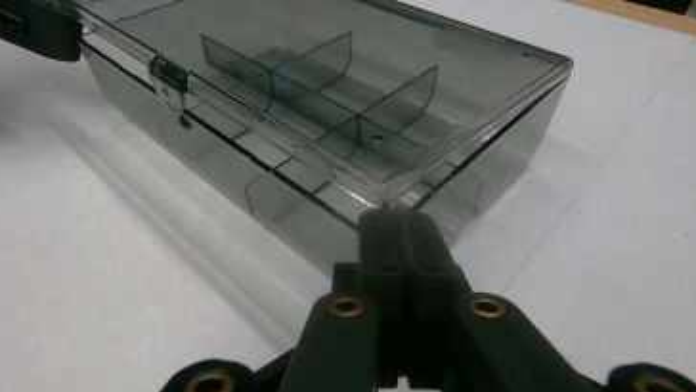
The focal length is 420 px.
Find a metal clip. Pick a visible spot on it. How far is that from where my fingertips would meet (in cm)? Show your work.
Where the fingertips would meet: at (391, 261), depth ≈ 11.2 cm
Metal clip: at (169, 75), depth ≈ 14.5 cm
Ahead = object depth - fingertip depth = 14.5 - 11.2 = 3.3 cm
Right of the fingertips ≈ -7.5 cm
Down from the fingertips ≈ -6.3 cm
Distance = √(ahead² + right² + down²) = √(3.3² + (-7.5)² + (-6.3)²) = 10.3 cm
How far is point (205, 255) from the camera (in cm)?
16.0
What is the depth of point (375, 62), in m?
0.231
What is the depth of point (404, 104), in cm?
20.3
